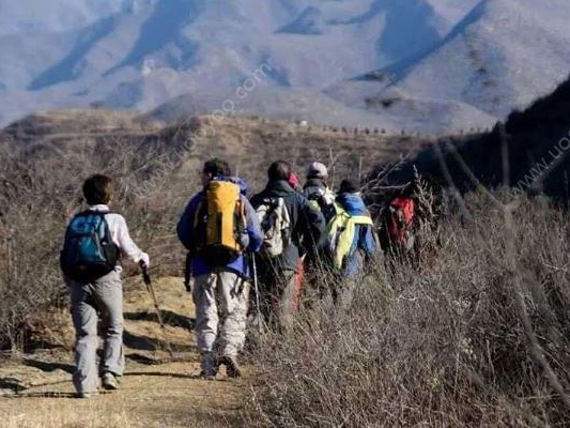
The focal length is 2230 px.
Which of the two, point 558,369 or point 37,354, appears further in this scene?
point 37,354

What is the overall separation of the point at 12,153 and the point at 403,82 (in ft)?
33.7

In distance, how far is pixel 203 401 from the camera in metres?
15.0

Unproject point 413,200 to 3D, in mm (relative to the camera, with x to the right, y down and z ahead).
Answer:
(1199, -125, 20795)

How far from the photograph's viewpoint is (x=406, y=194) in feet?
68.3

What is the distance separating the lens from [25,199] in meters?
22.5

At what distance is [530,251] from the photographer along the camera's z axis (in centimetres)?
1349

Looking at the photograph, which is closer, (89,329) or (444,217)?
(89,329)

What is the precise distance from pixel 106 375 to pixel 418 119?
322 centimetres

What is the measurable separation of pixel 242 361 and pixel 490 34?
10.5 ft

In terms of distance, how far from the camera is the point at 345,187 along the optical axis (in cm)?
1994

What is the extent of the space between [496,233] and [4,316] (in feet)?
20.4

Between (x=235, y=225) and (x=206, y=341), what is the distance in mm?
914

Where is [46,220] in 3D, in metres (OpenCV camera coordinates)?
(-2.31, 0.07, 21.54)

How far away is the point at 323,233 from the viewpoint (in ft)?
61.5

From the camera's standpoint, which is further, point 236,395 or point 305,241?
point 305,241

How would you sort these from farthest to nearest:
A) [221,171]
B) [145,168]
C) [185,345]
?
[145,168], [185,345], [221,171]

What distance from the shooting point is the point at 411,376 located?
39.0ft

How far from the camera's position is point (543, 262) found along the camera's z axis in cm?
1240

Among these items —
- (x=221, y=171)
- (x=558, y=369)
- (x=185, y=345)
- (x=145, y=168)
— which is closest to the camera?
(x=558, y=369)

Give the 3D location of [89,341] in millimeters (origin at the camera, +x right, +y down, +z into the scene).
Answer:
(-1412, 922, 16065)

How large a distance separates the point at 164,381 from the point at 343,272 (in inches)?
79.7

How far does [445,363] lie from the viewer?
38.8 ft
